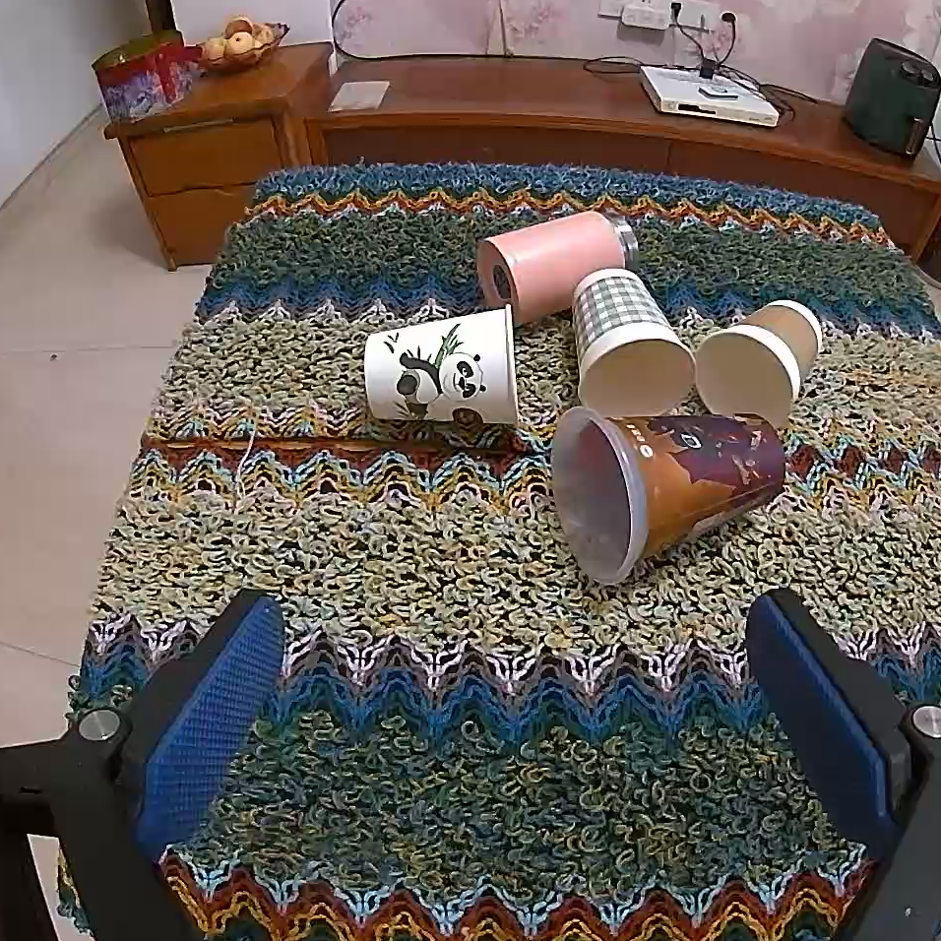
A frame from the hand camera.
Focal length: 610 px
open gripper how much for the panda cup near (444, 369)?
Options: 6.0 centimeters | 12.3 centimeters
6.0 centimeters
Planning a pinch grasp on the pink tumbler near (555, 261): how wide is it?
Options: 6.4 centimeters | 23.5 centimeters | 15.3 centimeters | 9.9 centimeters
6.4 centimeters
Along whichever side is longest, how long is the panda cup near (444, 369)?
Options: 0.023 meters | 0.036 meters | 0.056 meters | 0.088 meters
0.088 meters
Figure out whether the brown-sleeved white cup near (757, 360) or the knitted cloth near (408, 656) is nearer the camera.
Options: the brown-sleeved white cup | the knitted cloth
the knitted cloth
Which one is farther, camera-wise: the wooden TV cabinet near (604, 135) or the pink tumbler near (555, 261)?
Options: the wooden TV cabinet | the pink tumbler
the wooden TV cabinet
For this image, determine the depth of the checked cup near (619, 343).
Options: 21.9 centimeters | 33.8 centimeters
33.8 centimeters
